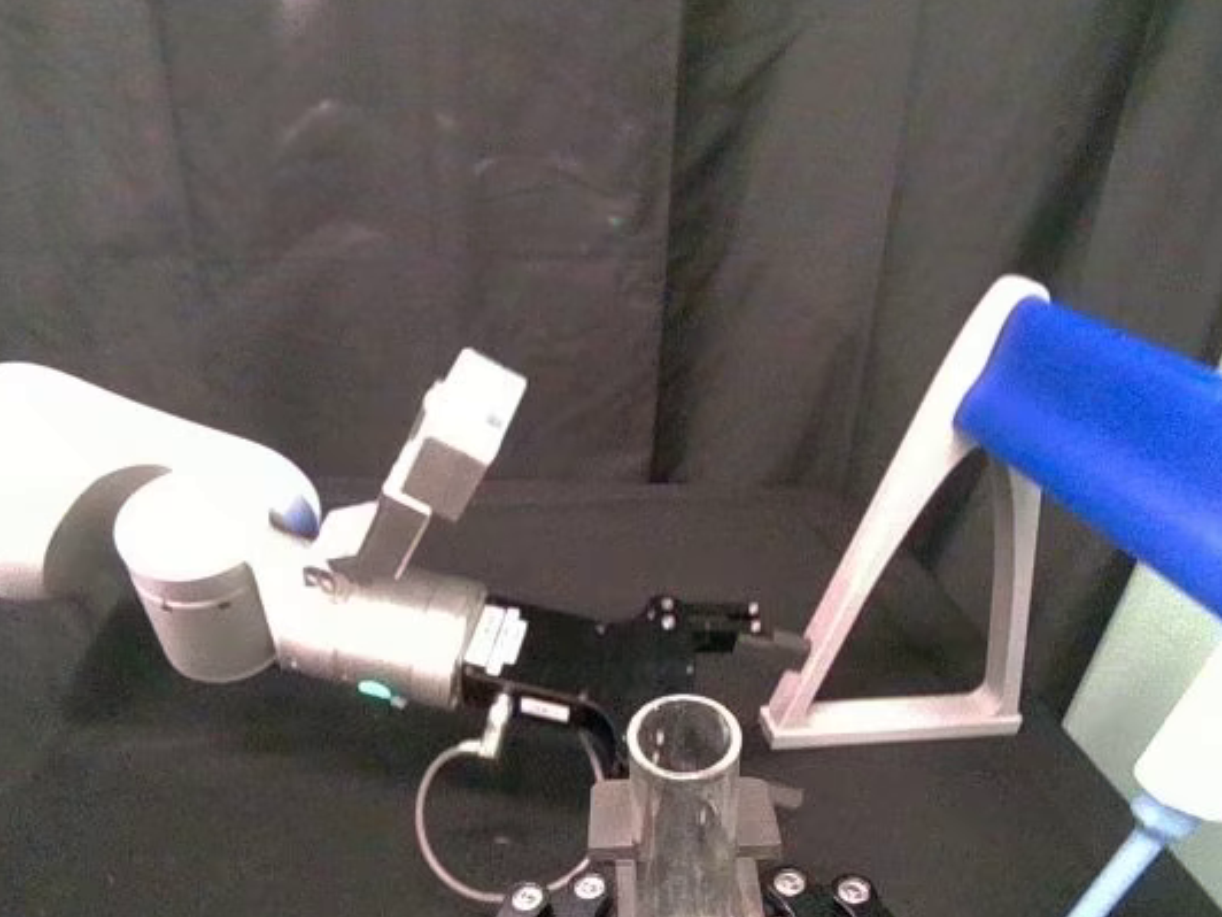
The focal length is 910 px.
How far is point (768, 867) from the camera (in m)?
0.166
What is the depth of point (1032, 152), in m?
0.723
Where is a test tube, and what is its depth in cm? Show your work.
Location: (683, 736)
Edges: (637, 843), (736, 843)
Apparent span = 736 - 637 = 99 px
Actual span: about 1.7 cm
Depth = focal length * actual span / apparent span = 910 * 1.7 / 99 = 15.6 cm
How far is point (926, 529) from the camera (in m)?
0.925
